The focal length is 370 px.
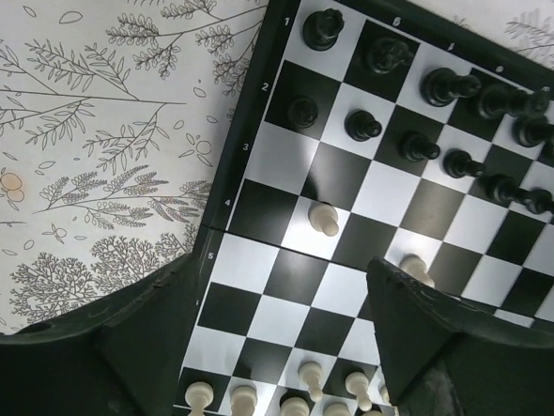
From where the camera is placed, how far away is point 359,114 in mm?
187

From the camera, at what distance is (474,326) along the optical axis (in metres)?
0.08

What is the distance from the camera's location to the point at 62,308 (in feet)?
0.75

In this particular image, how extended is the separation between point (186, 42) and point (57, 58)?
0.07 meters

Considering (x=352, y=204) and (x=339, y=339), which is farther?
(x=339, y=339)

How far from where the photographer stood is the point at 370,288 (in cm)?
14.0

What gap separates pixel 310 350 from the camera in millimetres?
235

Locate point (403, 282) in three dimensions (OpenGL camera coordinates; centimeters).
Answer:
(3.8, -2.2, -10.8)

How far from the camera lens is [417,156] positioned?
19.2 centimetres

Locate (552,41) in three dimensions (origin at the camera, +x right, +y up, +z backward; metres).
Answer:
(0.160, 0.096, -0.208)

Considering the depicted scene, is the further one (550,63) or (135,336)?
(550,63)

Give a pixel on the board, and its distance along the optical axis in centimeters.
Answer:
[265,161], 19.5 centimeters

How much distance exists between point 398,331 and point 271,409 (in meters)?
0.18

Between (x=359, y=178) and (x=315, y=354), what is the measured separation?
11.9 centimetres

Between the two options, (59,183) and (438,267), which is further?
(438,267)

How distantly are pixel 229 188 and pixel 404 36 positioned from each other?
4.65 inches

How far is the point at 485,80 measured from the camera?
193 millimetres

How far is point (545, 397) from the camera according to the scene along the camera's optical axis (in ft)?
0.16
